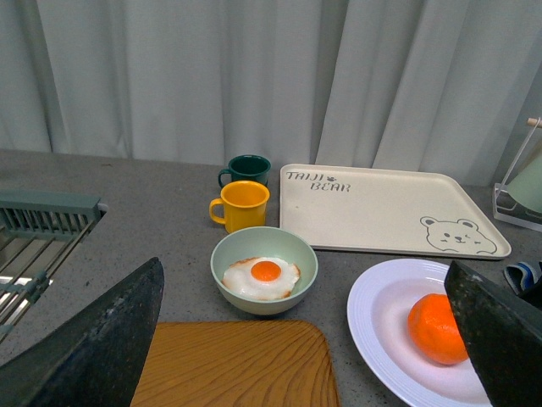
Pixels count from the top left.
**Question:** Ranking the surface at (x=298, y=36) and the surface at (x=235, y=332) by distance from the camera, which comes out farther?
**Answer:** The surface at (x=298, y=36)

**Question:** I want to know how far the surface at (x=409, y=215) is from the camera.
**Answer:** 0.622 m

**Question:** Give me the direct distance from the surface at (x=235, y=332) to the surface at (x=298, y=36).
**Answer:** 0.499 m

